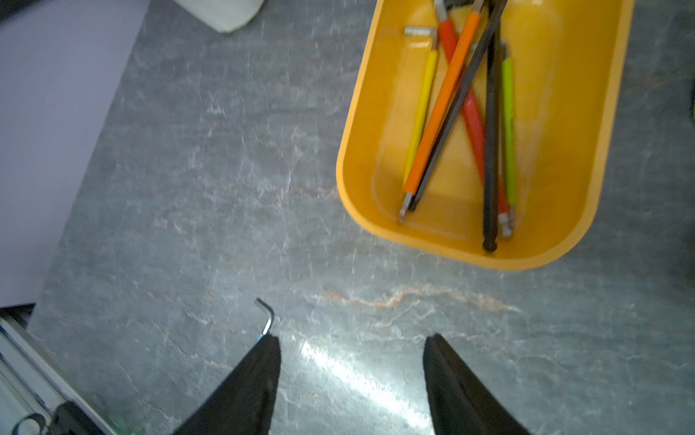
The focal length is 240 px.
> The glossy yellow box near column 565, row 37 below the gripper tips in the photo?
No.
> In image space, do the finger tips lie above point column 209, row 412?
Yes.
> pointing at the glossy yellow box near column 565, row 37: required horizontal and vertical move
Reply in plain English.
You'd go 185 millimeters to the right and 121 millimeters up.
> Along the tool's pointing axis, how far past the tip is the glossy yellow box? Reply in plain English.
The glossy yellow box is 187 millimeters ahead.
